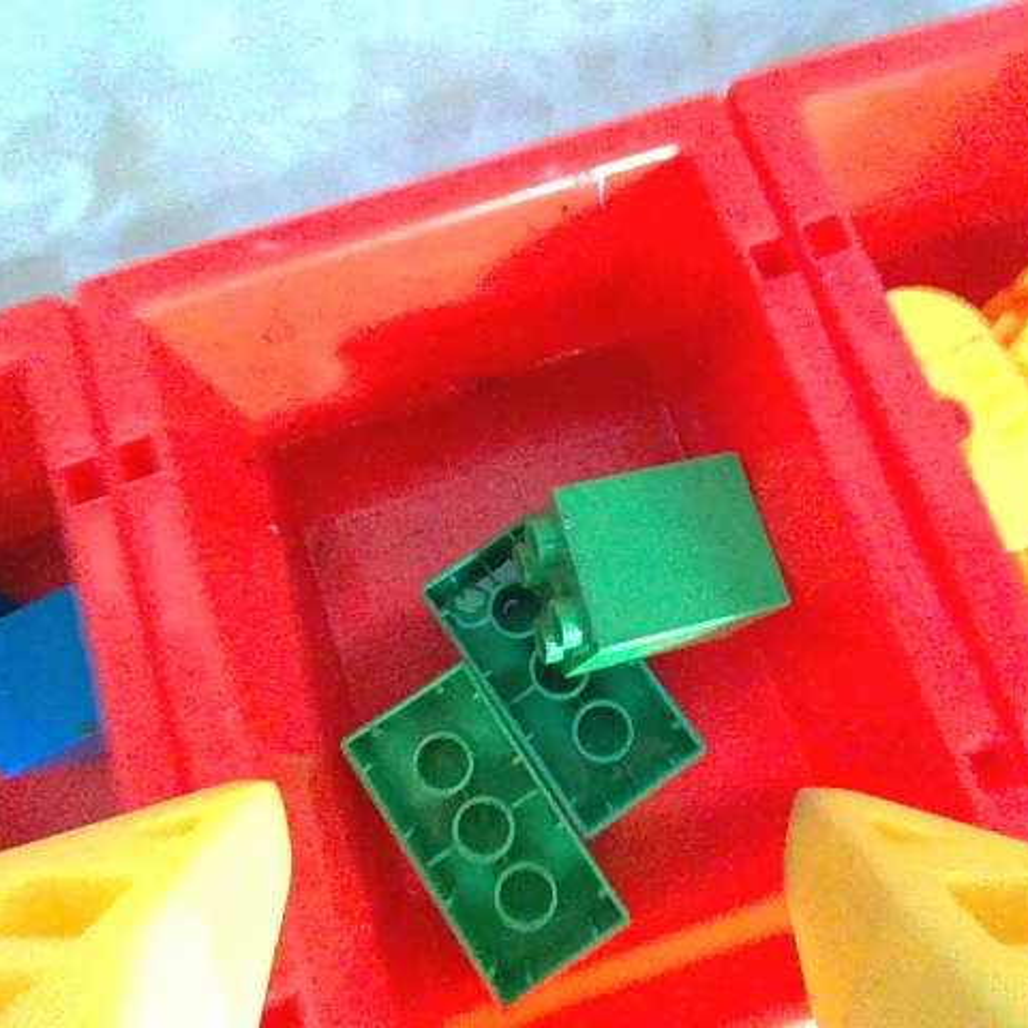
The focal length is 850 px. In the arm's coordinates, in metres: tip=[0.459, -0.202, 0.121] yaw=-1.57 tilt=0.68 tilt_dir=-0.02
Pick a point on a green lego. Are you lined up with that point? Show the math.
Green lego: pixel (523, 894)
Where the gripper would land if it went straight down: (527, 774)
Offset right in the picture ≈ 0.000 m
Offset up in the picture ≈ -0.024 m
Picture right, in the arm's axes = (cos(yaw), sin(yaw)) = (cos(-1.57), sin(-1.57)) = (0.001, -1.000)
Picture up, in the arm's axes = (-sin(yaw), cos(yaw)) = (1.000, 0.001)
Move = offset right × picture right + offset up × picture up = 0.000 × (0.001, -1.000) + (-0.024) × (1.000, 0.001) = (-0.024, 0.000) m
Target = tip + move = (0.459, -0.202) + (-0.024, 0.000) = (0.435, -0.202) m
Length of the move = √((-0.024)² + 0.000²) = 0.024 m
Lined up (within 0.02 m)? 0.024 ≥ 0.02, so no
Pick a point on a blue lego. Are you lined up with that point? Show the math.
Blue lego: pixel (22, 664)
Where the gripper would land if it went straight down: (527, 774)
Offset right in the picture ≈ -0.106 m
Offset up in the picture ≈ 0.021 m
Picture right, in the arm's axes = (cos(yaw), sin(yaw)) = (cos(-1.57), sin(-1.57)) = (0.001, -1.000)
Picture up, in the arm's axes = (-sin(yaw), cos(yaw)) = (1.000, 0.001)
Move = offset right × picture right + offset up × picture up = -0.106 × (0.001, -1.000) + 0.021 × (1.000, 0.001) = (0.021, 0.106) m
Target = tip + move = (0.459, -0.202) + (0.021, 0.106) = (0.480, -0.096) m
Length of the move = √(0.021² + 0.106²) = 0.108 m
Lined up (within 0.02 m)? 0.108 ≥ 0.02, so no
